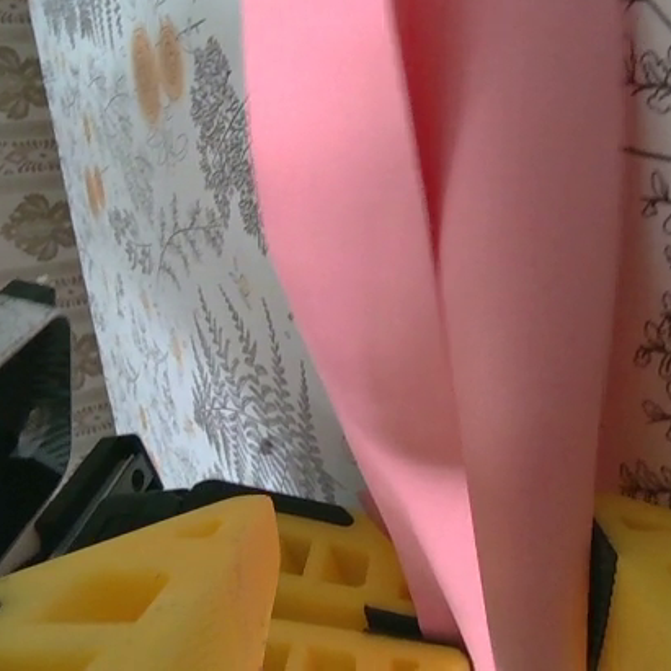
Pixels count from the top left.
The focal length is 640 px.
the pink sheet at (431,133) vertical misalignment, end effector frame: Up: 5 centimeters.
